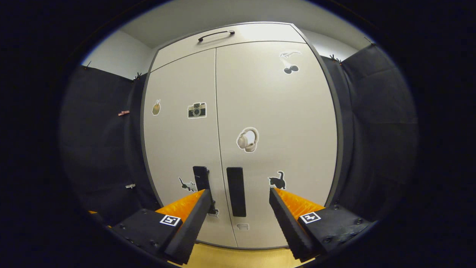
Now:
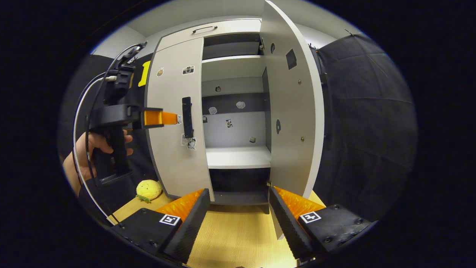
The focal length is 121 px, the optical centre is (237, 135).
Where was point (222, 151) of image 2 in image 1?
hidden
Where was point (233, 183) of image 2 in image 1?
hidden
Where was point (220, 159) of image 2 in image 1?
hidden
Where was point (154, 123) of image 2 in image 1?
hidden
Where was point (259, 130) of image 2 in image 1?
hidden
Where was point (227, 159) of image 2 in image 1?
hidden
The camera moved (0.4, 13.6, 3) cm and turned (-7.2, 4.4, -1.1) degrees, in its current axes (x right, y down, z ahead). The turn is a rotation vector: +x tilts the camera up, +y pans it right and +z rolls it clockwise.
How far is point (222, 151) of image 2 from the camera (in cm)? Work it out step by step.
Match in image 1: hidden, so can't triangulate
Estimated depth ≈ 57.6 cm
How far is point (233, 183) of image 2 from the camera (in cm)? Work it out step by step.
Match in image 1: hidden, so can't triangulate
Estimated depth ≈ 60.4 cm
